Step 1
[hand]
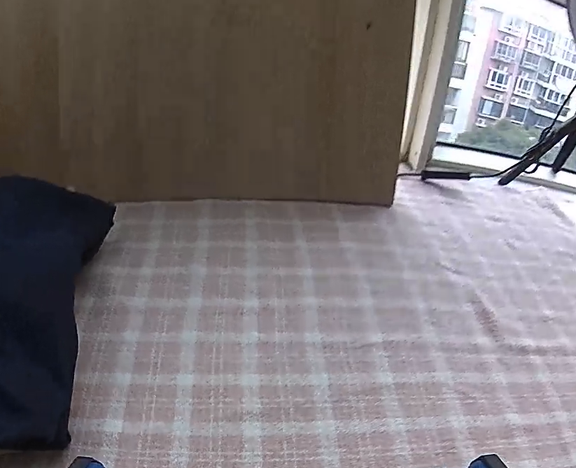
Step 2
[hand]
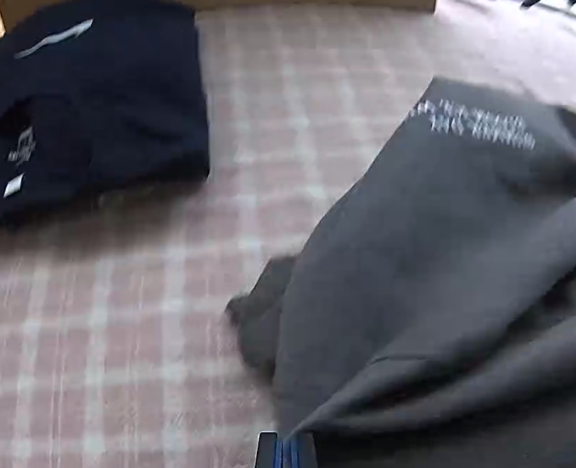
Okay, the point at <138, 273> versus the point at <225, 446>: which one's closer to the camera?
the point at <225, 446>

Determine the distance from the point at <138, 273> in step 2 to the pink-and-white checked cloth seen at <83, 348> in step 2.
5.9 cm

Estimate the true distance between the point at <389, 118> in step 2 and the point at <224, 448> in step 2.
28.5 cm

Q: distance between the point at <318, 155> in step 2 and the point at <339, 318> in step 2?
18.4 cm

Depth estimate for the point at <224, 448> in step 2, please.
20.1 cm

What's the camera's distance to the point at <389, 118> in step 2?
35.2 cm

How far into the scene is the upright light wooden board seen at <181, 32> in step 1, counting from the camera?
40.0 cm

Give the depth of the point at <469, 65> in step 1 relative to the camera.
56.7 cm

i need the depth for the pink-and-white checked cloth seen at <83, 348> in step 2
23.4 cm

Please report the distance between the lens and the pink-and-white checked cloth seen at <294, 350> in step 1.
31.2 cm

